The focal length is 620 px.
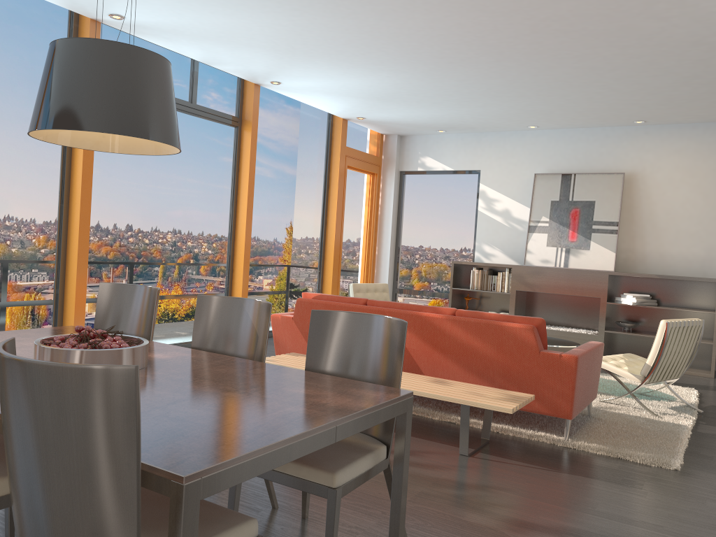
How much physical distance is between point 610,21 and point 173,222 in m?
4.64

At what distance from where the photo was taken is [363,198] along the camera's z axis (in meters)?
9.97

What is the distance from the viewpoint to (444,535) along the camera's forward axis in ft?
9.06

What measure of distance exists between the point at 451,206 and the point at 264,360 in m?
7.36

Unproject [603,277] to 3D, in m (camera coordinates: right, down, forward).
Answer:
(3.13, 0.18, 7.92)

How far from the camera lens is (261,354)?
2914 millimetres

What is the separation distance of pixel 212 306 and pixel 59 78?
1290 millimetres

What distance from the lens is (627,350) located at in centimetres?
824

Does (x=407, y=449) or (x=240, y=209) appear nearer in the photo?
(x=407, y=449)

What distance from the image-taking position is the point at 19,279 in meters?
5.33

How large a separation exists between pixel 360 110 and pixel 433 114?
99cm

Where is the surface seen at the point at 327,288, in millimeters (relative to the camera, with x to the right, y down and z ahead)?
(-451, 375, 9184)

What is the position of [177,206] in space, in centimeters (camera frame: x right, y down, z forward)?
(-197, -62, 679)

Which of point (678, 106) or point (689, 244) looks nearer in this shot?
point (678, 106)

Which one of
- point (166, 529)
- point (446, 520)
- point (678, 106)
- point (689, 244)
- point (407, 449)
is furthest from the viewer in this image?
point (689, 244)

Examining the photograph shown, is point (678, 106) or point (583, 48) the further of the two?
point (678, 106)

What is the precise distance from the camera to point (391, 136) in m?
10.2

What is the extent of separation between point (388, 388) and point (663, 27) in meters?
4.12

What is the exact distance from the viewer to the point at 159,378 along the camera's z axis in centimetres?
234

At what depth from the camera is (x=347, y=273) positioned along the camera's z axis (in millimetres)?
9692

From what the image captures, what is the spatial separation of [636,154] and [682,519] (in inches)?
248

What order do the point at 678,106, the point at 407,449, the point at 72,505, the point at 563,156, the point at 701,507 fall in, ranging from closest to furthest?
1. the point at 72,505
2. the point at 407,449
3. the point at 701,507
4. the point at 678,106
5. the point at 563,156

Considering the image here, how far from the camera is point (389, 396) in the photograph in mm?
2283
